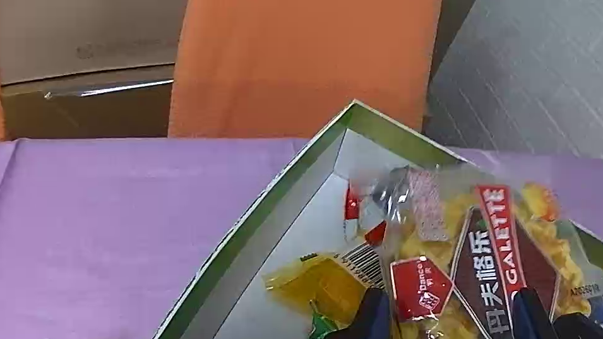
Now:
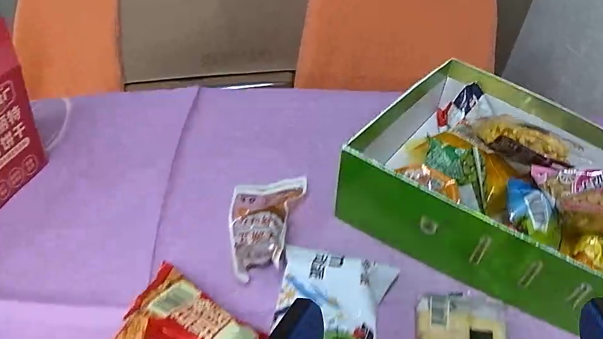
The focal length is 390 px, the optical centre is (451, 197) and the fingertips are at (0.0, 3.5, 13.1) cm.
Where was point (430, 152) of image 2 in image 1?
[303, 319]
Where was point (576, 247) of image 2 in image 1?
out of view
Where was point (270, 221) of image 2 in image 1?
out of view
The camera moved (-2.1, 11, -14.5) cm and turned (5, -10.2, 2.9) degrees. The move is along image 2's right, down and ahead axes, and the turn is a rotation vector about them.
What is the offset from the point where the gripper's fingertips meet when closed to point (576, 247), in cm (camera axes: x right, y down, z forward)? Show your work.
Same point in image 1: out of view, so can't triangulate
Estimated depth ~ 30.1 cm
Right of the camera ~ 10.1 cm
Down from the camera ~ 4.0 cm
From the fingertips = (right, down, depth) - fingertips = (10.1, 4.0, 30.1) - (0.0, 3.5, 13.1) = (10.1, 0.5, 17.0) cm
Would closing now pinch that exact spot? no
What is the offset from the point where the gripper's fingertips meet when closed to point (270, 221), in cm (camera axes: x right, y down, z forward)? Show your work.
Same point in image 1: out of view, so can't triangulate
Estimated depth ~ 23.8 cm
Right of the camera ~ -12.0 cm
Down from the camera ~ 1.6 cm
From the fingertips = (right, down, depth) - fingertips = (-12.0, 1.6, 23.8) - (0.0, 3.5, 13.1) = (-12.0, -1.9, 10.7) cm
Would closing now pinch that exact spot? no
